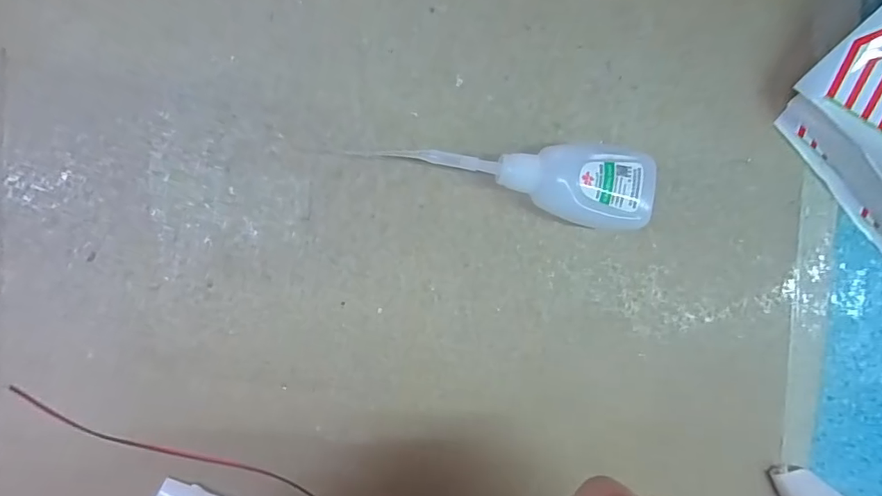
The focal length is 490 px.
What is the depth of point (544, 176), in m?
0.195
